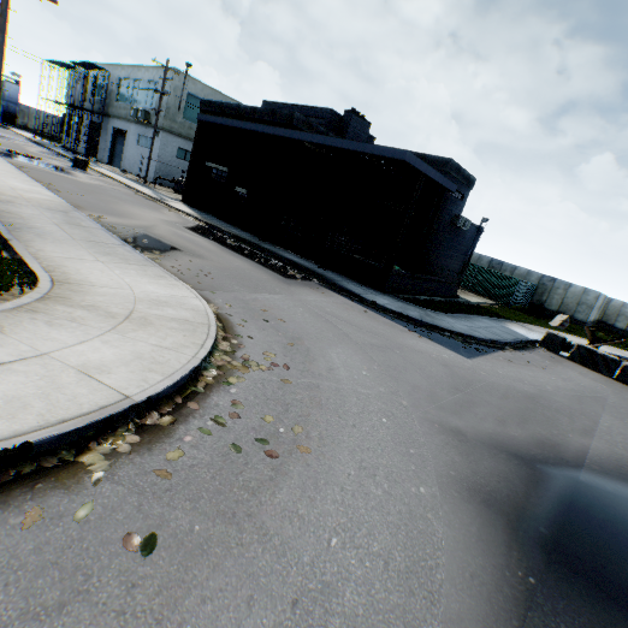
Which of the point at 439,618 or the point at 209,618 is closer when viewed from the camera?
the point at 209,618

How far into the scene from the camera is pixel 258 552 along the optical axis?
3.42m

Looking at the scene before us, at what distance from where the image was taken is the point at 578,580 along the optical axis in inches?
163

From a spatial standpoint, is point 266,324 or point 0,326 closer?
point 0,326

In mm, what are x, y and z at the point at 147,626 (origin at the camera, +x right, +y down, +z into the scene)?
(-1112, 2104, 2681)

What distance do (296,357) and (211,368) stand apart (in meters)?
2.00

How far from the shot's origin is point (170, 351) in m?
6.08

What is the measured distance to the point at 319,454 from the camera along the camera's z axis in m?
5.02

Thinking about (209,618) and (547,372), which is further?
(547,372)

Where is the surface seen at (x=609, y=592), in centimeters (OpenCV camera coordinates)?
(329, 309, 410)

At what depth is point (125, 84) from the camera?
1591 inches

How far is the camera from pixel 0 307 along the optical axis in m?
5.88

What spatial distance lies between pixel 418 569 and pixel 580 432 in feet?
23.3

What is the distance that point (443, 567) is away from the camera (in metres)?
3.82

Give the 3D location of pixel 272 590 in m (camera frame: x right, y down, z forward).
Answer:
(-0.32, 2.22, 3.14)

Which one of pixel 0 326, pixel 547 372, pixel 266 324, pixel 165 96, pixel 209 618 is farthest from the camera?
pixel 165 96

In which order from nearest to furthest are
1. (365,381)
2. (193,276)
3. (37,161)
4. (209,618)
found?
(209,618)
(365,381)
(193,276)
(37,161)

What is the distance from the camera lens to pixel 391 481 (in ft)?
16.0

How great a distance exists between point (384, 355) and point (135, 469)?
676cm

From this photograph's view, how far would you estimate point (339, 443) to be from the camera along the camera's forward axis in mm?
5385

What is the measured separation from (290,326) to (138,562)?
6.80m

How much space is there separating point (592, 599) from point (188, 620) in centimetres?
411

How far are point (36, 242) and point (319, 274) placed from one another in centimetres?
1021
